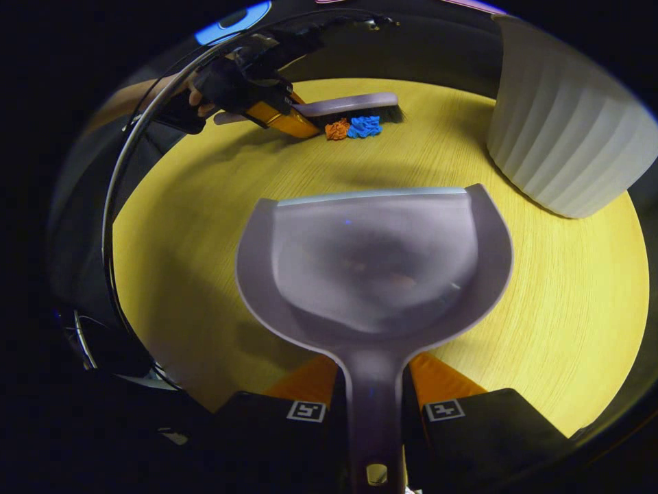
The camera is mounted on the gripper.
**Question:** With the spot at x=249, y=315 as zero, what's the depth of the spot at x=315, y=186 in inches? Just the number.
**Answer:** 1.8

**Question:** With the spot at x=275, y=401 as zero, what's the depth of the spot at x=361, y=176 in inches? Just the number.
**Answer:** 6.2

**Question:** Along the viewing direction, how far away is the spot at x=491, y=355 in inches? Just the number.
**Answer:** 4.5

**Question:** What distance is the spot at x=416, y=213 from the camera at in inches? Just the number.
**Answer:** 6.8

**Question:** Estimate the real-world distance between the spot at x=491, y=355 and the spot at x=515, y=116. Measure in inches. Just the number.
**Answer:** 9.6

**Question:** i need the depth for the spot at x=515, y=116
Measure in inches. Just the number.
**Answer:** 4.3

